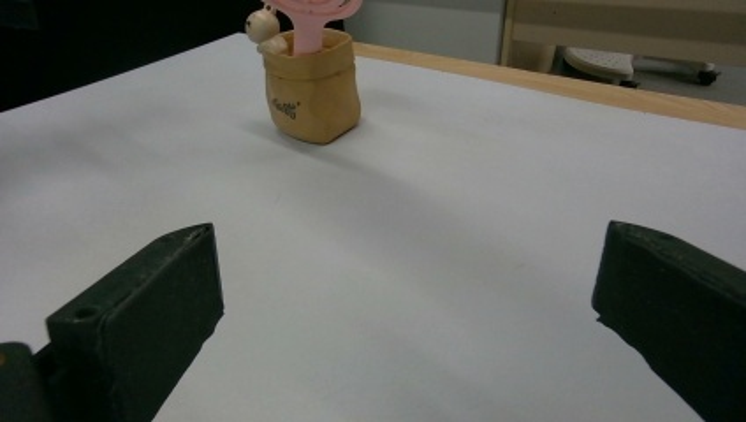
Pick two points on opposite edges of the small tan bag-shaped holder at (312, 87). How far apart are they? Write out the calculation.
True size ≈ 7.6 cm
Edges: (266, 94), (355, 82)
Size in the image = sqrt((355 - 266)^2 + (94 - 82)^2) = 90 px
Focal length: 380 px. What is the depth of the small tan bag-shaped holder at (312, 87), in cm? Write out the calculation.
Distance = focal length * true size / size in the image = 380 * 7.6 / 90 = 32.1 cm
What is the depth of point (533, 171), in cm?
27.6
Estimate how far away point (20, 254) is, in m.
0.26
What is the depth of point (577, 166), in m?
0.28
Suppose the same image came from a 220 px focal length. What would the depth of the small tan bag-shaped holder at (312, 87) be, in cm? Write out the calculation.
Distance = focal length * true size / size in the image = 220 * 7.6 / 90 = 18.6 cm
